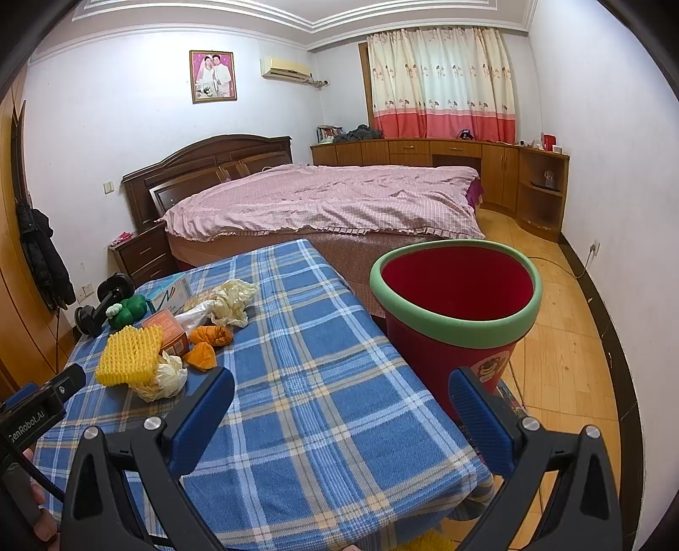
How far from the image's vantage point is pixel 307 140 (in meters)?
3.201

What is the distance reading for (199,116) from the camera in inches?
69.81

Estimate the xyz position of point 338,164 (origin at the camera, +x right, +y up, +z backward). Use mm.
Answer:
(-21, 1766, -3222)

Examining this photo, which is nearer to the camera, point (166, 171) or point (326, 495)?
point (326, 495)

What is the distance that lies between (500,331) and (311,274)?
0.298 metres

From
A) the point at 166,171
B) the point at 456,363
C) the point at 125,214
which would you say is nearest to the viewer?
the point at 456,363

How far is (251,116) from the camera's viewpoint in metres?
2.291

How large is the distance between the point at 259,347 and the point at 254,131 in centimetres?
297.9

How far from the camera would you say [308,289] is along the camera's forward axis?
1.275 ft

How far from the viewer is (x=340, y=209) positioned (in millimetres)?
968

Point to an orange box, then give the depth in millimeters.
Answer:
(168, 331), 260 millimeters

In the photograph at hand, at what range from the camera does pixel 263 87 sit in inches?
89.32

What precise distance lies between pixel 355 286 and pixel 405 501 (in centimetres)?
84.0

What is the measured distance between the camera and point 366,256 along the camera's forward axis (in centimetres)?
87.9

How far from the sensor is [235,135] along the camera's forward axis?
214.7 cm

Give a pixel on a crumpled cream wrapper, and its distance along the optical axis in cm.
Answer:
(234, 299), 32.7 cm

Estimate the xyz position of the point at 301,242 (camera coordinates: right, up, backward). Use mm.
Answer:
(-86, 116, -564)

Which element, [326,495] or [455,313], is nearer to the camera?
[326,495]

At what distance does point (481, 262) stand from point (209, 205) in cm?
178.6
